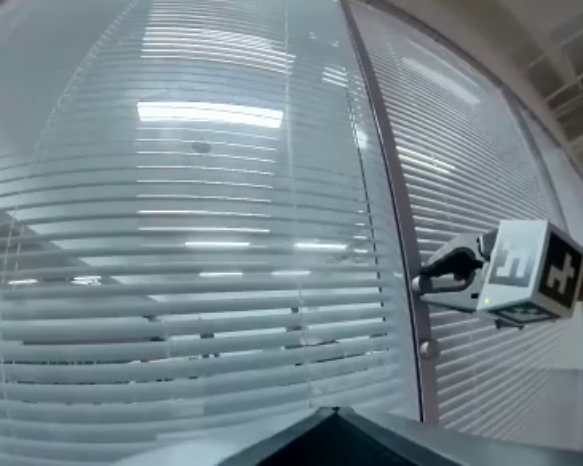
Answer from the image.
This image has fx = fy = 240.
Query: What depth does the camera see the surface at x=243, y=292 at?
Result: 26.3cm
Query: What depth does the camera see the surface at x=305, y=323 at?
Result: 26.8cm
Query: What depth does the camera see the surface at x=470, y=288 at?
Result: 21.6cm
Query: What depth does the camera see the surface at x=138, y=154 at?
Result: 29.1cm
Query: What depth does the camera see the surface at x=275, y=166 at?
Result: 33.9cm
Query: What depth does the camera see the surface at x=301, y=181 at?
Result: 34.2cm
